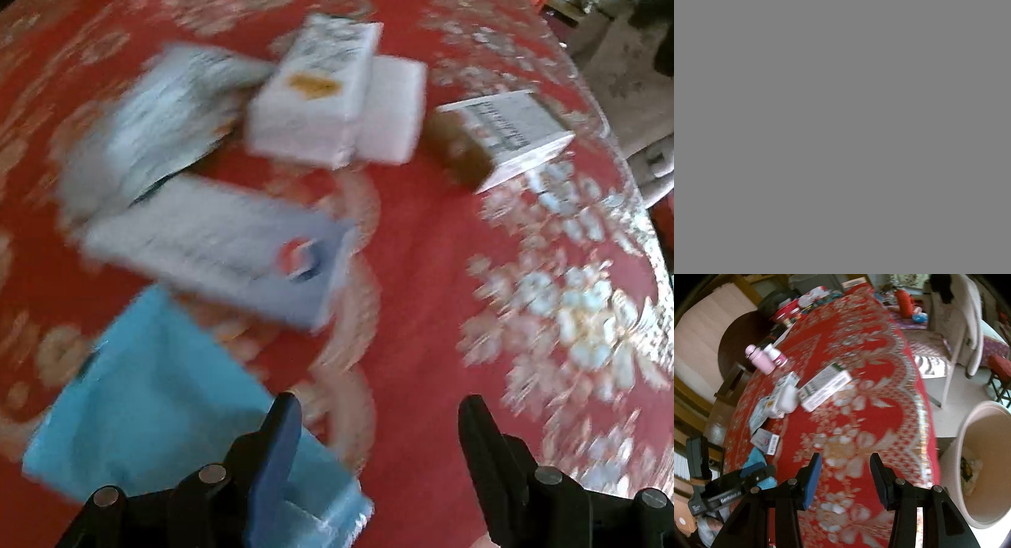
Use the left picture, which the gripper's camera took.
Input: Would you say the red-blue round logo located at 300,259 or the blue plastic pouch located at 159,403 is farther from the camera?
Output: The red-blue round logo.
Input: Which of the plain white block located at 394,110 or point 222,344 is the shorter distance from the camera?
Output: Point 222,344 is closer to the camera.
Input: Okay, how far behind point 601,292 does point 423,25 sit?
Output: My estimate is 106 mm.
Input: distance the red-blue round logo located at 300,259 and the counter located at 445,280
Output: Best guess: 73 mm.
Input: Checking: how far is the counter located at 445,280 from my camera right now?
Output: 176 mm or so.
